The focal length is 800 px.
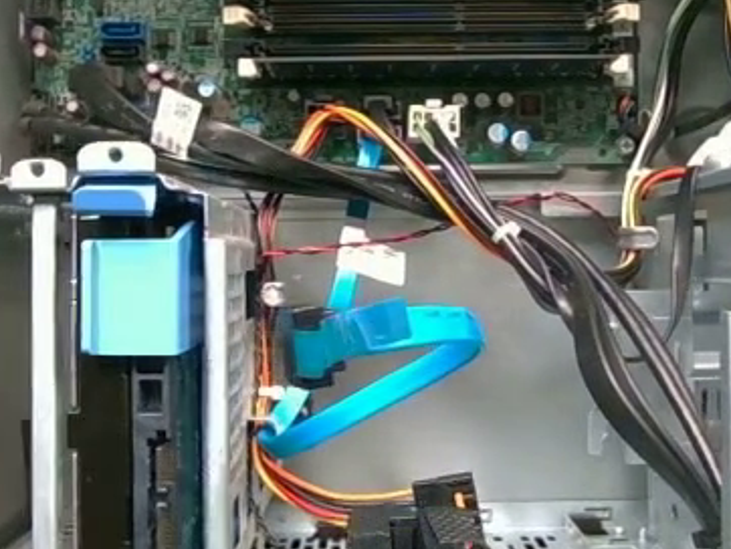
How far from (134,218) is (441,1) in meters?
0.179

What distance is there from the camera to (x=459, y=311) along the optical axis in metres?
0.224

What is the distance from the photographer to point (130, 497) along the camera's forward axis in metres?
0.187

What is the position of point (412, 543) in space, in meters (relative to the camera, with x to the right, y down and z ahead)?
(0.009, 0.052, 0.157)

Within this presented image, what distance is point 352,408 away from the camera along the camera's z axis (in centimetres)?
23.2

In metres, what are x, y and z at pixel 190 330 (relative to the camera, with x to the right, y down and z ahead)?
(-0.041, 0.013, 0.189)

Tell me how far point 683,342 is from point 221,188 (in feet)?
0.533

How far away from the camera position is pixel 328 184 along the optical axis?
0.263m

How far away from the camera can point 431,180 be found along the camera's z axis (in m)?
0.265

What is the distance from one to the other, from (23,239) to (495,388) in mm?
203

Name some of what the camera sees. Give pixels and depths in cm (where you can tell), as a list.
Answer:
- loose blue ribbon cable (380,350)
- disk (140,350): 18.0 cm

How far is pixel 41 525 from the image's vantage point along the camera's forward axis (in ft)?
0.605

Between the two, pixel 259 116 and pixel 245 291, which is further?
pixel 259 116

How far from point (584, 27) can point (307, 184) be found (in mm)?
134

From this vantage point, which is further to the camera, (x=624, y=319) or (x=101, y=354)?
(x=624, y=319)

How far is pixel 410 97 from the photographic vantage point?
12.29 inches

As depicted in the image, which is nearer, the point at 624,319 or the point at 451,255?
the point at 624,319

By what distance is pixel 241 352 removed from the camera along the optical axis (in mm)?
220
